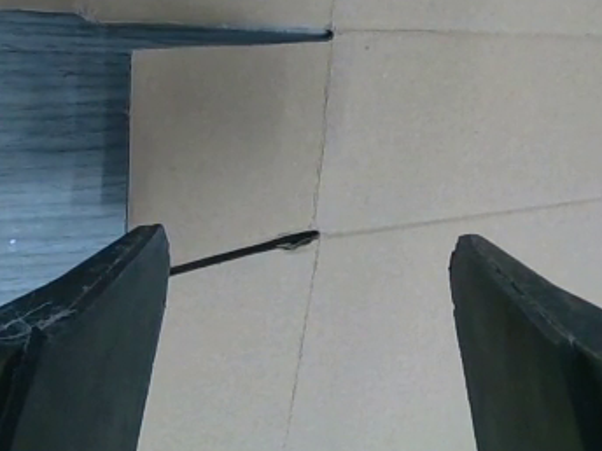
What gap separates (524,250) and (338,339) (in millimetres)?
80

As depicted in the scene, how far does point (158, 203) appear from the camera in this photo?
0.179 metres

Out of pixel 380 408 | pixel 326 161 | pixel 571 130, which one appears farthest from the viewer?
pixel 380 408

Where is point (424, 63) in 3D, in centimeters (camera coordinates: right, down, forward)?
(3.6, -4.7, 19.6)

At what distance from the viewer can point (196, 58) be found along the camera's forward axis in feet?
0.540

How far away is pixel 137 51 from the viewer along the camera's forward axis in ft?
0.517

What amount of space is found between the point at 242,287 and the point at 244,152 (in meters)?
0.044

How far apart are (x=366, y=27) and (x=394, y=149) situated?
41mm

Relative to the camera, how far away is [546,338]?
90mm

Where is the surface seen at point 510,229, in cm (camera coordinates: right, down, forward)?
(7.6, 0.1, 24.8)

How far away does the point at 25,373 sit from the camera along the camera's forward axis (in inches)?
3.21

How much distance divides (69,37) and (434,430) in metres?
0.214

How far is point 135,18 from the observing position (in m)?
0.154

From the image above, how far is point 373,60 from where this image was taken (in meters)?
0.188

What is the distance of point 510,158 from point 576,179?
38mm

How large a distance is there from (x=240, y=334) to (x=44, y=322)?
123mm

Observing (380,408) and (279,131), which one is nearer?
(279,131)

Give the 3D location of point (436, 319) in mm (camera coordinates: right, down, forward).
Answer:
(49, 34, 253)

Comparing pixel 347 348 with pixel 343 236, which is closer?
pixel 343 236

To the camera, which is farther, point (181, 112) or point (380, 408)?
point (380, 408)

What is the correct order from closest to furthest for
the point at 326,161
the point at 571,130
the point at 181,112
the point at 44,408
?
the point at 44,408 < the point at 181,112 < the point at 326,161 < the point at 571,130

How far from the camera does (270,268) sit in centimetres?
20.7

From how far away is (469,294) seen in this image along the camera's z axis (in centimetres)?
13.3
